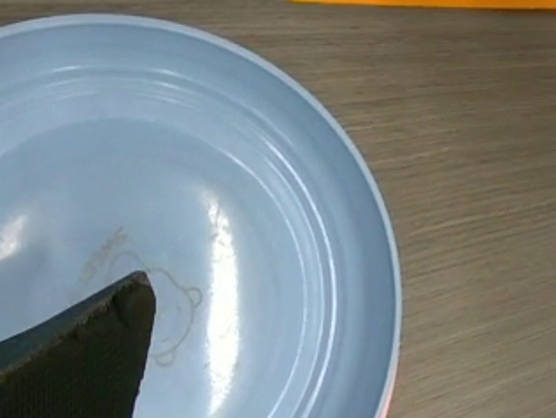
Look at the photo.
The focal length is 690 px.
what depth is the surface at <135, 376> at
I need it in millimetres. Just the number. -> 144
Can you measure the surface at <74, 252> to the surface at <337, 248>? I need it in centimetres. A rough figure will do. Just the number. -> 10
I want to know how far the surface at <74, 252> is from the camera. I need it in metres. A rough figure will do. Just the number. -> 0.25
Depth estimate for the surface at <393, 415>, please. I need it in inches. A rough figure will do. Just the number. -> 12
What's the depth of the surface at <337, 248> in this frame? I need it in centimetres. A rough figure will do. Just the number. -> 28
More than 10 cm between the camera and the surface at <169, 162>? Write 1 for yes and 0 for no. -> 1
